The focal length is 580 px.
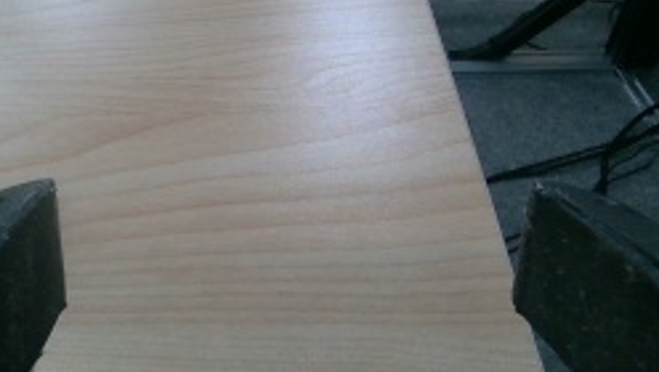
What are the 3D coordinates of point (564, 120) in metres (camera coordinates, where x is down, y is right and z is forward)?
(-0.116, 0.410, 1.093)

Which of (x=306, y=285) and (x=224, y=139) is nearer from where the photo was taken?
(x=306, y=285)

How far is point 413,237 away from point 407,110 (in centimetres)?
5.6

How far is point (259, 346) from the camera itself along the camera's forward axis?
0.448 feet

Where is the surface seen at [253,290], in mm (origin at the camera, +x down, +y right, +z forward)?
(27, -20, 148)

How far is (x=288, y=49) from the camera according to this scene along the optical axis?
0.23 m

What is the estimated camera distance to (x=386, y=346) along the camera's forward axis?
138 mm

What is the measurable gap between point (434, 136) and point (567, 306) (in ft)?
0.35

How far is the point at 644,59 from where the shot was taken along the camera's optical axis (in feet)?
3.90

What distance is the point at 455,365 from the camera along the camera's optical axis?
0.14 metres

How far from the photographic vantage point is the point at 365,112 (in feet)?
0.65

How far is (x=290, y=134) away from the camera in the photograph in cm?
19.1

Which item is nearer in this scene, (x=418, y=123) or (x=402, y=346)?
(x=402, y=346)

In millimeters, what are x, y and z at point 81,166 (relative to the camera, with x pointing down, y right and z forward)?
(-6, -81, 179)

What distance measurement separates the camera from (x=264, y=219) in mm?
165

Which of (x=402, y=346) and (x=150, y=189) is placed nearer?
(x=402, y=346)

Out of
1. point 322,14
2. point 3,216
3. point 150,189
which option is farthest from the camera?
point 322,14

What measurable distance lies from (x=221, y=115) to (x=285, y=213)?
0.05m

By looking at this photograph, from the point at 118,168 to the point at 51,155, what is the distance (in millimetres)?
26

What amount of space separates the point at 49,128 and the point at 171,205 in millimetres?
63

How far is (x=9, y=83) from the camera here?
0.694 ft

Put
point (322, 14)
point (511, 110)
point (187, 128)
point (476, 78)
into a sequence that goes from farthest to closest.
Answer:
1. point (476, 78)
2. point (511, 110)
3. point (322, 14)
4. point (187, 128)

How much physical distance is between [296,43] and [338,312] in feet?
0.41
